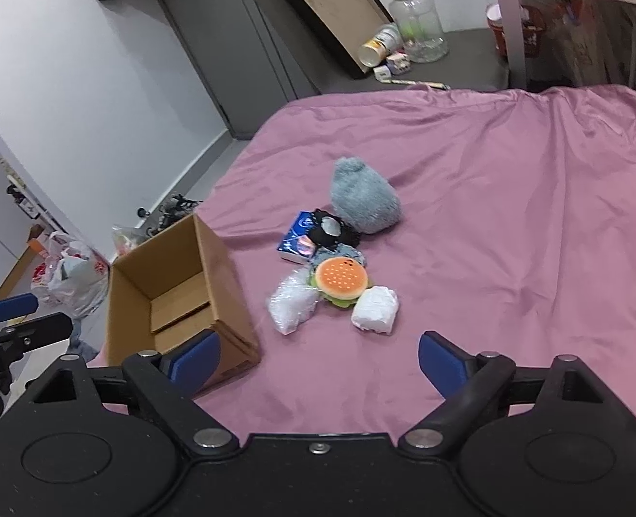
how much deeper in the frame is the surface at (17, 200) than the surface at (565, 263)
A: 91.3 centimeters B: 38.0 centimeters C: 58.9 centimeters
A
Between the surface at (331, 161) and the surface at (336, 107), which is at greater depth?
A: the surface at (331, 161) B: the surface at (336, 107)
B
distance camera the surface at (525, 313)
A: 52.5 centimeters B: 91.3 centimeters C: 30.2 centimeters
C
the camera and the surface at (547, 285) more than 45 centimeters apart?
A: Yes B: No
B
